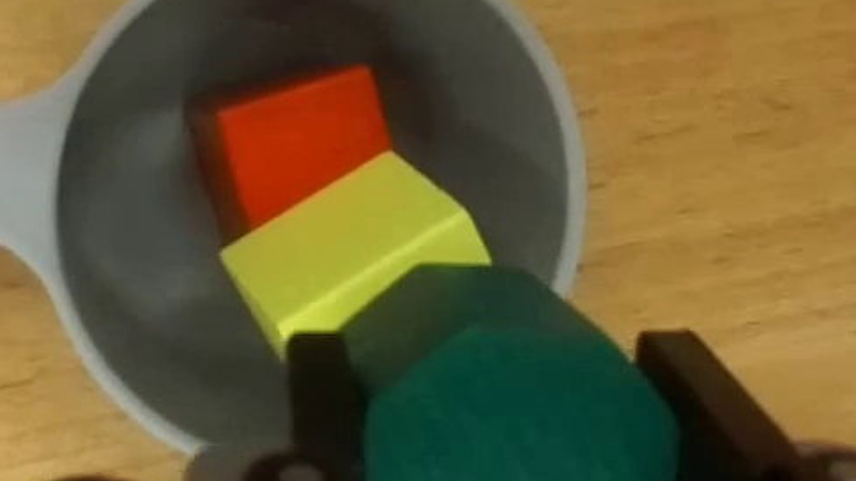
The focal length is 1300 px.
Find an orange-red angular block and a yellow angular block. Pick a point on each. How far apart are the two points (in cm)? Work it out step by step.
Orange-red angular block: pixel (306, 138), depth ~ 21.8 cm
Yellow angular block: pixel (356, 244), depth ~ 19.9 cm
Offset across the image ~ 1.9 cm
Depth offset = 21.8 - 19.9 = 1.9 cm
Total distance = sqrt(offset across the image**2 + depth offset**2) = sqrt(1.9**2 + 1.9**2) = 2.7 cm
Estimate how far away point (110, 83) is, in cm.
21.6
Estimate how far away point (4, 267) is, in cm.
24.6
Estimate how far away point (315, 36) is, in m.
0.246
